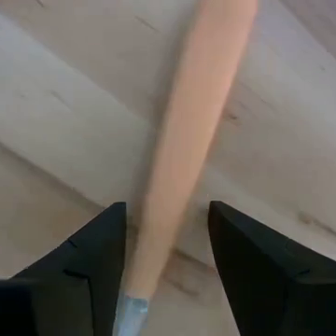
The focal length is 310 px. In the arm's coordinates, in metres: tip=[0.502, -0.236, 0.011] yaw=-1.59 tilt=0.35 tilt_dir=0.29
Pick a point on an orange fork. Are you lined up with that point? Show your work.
Orange fork: pixel (194, 121)
Where the gripper would land: (175, 215)
Gap right in the image ~ 0.006 m
Gap up in the image ~ 0.034 m
Image right, in the arm's axes = (cos(yaw), sin(yaw)) = (cos(-1.59), sin(-1.59)) = (-0.019, -1.000)
Image up, in the arm's axes = (-sin(yaw), cos(yaw)) = (1.000, -0.019)
Move = gap right * image right + gap up * image up = 0.006 * (-0.019, -1.000) + 0.034 * (1.000, -0.019) = (0.034, -0.007) m
New position = tip + move = (0.502, -0.236) + (0.034, -0.007) = (0.536, -0.243) m
Distance to move = sqrt(0.034**2 + (-0.007)**2) = 0.035 m
Lined up (within 0.02 m)? 0.035 >= 0.02, so no
